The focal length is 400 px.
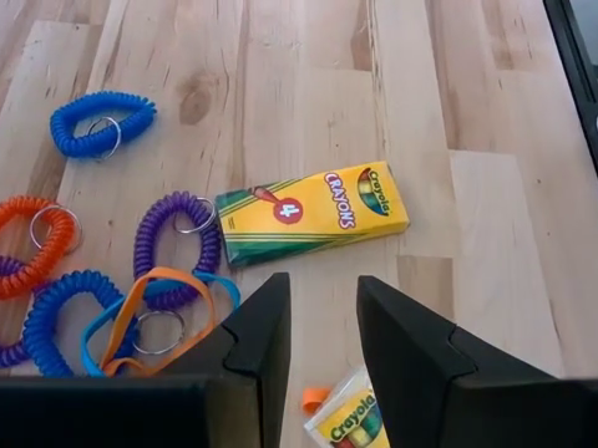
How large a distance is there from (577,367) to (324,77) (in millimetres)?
216

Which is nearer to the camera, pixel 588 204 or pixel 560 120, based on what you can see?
pixel 588 204

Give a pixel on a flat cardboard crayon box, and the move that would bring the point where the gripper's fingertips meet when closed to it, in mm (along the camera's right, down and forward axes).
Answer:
(309, 214), offset (-1, -25, 99)

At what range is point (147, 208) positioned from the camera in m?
0.213

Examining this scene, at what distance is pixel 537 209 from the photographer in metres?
0.241

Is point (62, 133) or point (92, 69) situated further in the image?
point (92, 69)

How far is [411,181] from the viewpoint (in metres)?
0.239

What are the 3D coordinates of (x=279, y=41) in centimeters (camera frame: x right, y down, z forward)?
(-1.3, -12.2, 27.0)

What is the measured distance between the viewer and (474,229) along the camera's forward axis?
0.231 metres

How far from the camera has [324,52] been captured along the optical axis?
0.886 ft

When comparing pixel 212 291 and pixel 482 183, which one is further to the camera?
pixel 482 183

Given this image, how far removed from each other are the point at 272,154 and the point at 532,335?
17.0 centimetres

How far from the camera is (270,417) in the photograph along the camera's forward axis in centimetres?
7.1

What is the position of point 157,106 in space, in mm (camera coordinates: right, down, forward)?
(-85, -71, 239)

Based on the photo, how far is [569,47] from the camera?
11.76 inches

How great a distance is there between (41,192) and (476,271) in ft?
0.781

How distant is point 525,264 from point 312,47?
7.40 inches

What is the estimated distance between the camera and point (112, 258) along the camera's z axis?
20.1 centimetres
